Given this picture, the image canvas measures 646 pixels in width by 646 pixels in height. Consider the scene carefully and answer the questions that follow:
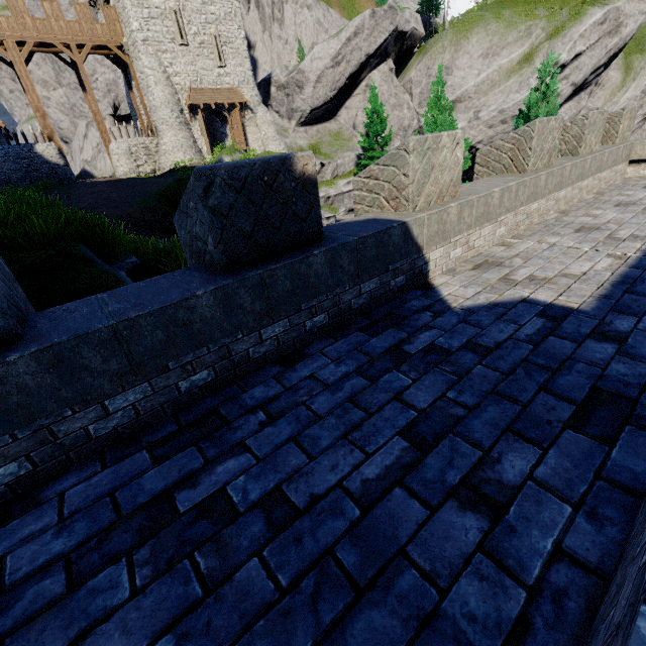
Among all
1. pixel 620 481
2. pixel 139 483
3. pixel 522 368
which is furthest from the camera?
pixel 522 368

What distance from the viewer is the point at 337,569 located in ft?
5.92

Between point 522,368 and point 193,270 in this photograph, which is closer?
point 522,368

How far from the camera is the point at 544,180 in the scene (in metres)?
6.75

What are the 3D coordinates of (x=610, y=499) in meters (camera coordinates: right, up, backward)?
(1.74, -1.07, -1.96)

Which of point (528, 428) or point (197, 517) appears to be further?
point (528, 428)

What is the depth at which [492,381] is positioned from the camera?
2.98 meters

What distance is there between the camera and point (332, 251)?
3.73 meters

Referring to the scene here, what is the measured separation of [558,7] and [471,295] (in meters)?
51.8

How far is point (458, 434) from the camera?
99.4 inches

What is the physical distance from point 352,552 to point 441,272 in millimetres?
4485

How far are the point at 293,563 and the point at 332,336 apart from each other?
2518 mm

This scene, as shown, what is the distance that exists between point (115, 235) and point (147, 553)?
889cm

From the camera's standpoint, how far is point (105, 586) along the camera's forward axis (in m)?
1.86

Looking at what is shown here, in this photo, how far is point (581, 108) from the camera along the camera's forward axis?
133 feet

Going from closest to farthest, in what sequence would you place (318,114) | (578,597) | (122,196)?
(578,597) → (122,196) → (318,114)

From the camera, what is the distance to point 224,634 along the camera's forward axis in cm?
162

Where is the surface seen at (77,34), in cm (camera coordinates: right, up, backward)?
(-1940, 2275, -2550)

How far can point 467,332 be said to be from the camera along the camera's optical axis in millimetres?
3723

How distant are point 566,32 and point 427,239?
47.3 metres

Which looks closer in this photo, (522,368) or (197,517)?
(197,517)

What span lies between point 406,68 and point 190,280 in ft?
173

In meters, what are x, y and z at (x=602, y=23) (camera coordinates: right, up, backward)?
(28.97, 31.07, -33.53)
